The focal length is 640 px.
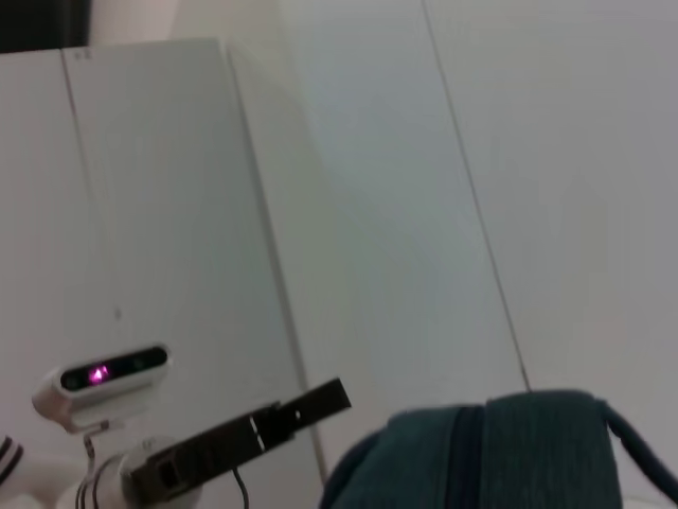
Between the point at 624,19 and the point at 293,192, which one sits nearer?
the point at 624,19

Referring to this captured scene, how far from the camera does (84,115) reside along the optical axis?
1410 millimetres

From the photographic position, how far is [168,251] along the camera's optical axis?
1.421 m

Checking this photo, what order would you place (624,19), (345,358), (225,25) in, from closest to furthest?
(624,19), (345,358), (225,25)

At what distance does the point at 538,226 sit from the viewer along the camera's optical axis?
692 millimetres

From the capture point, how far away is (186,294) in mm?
1418

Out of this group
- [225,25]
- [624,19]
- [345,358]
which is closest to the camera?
[624,19]

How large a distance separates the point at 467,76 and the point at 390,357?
0.493 m

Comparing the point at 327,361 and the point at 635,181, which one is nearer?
the point at 635,181

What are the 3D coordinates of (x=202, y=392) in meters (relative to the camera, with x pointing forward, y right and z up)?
(1.400, -0.312, -0.296)

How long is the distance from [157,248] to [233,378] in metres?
0.331

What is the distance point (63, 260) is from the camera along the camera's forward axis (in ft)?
4.448

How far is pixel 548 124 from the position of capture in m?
0.653

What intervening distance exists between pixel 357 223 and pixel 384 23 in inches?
12.79

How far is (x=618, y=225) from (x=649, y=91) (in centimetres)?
12.4

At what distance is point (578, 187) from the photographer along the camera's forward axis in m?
0.634

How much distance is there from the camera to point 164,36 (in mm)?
2015

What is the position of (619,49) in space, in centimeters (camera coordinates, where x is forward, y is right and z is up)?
(56.4, 23.8, 18.1)

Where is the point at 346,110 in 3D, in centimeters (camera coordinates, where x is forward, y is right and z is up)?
(101.7, 0.1, 23.2)

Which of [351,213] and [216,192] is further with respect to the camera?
[216,192]

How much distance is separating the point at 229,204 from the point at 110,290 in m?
0.318

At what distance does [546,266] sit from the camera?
696 mm

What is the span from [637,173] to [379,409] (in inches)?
27.05
